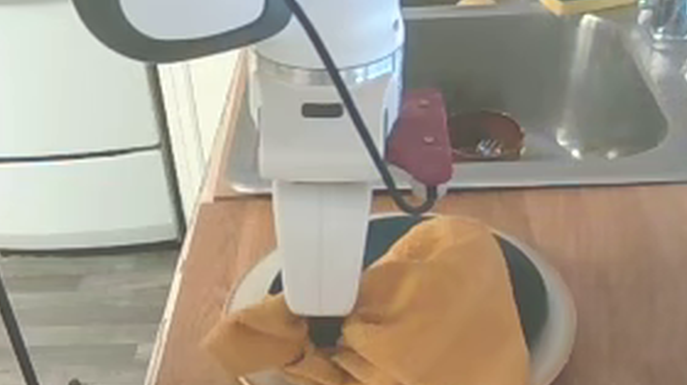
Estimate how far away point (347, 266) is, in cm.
49.7
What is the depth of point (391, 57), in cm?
51.1
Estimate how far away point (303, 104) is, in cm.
50.1
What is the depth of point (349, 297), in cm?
50.7
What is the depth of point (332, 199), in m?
0.489
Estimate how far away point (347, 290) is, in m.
0.504
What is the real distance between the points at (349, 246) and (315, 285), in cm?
3.0
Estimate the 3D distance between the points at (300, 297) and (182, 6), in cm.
16.7
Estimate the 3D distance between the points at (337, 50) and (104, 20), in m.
0.120
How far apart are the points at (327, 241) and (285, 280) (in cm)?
3.3
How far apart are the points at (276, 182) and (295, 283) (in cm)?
5.5
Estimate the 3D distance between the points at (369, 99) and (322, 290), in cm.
10.5
